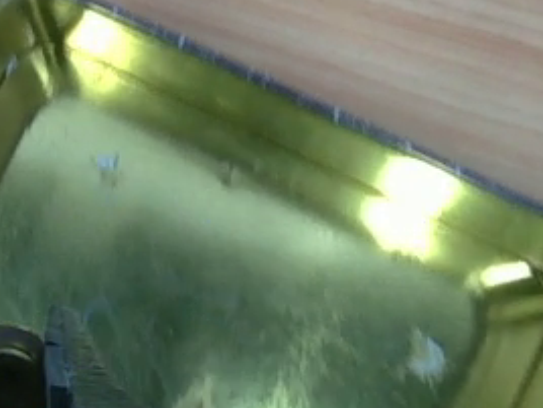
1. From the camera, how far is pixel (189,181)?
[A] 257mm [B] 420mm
A
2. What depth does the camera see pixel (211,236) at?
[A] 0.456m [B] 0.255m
B
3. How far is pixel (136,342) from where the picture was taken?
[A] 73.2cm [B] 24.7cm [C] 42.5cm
B
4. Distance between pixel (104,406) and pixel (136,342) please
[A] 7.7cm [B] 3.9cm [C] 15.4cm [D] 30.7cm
C
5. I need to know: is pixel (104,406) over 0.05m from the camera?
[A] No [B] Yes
B
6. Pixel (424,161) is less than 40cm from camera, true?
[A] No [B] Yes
B
